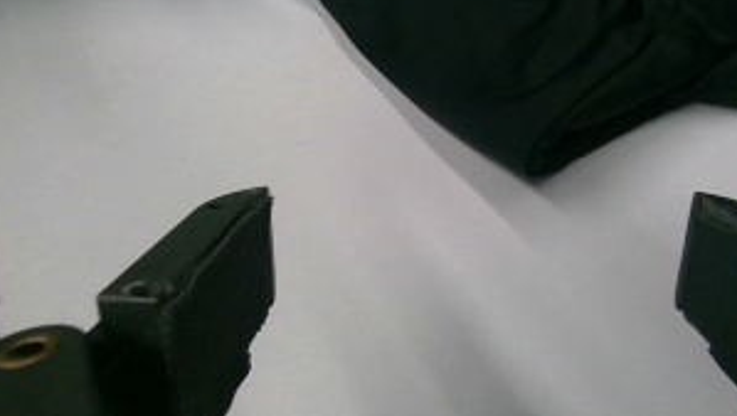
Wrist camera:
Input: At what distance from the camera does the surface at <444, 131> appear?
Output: 0.221 m
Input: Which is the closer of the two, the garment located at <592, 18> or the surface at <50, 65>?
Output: the garment located at <592, 18>
